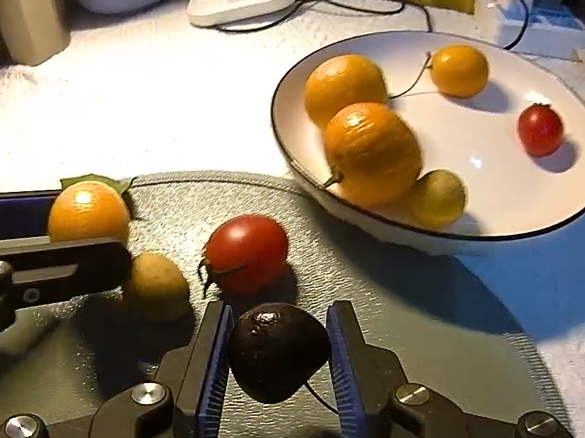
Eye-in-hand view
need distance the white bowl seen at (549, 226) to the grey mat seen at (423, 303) Roughly 5.7 cm.
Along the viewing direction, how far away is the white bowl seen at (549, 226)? Estimated at 13.7 cm.
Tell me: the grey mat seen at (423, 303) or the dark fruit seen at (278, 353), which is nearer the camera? It's the dark fruit.
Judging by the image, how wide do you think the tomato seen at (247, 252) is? About 3.2 cm, judging by the image.
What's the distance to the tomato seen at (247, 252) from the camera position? About 15.1 cm.
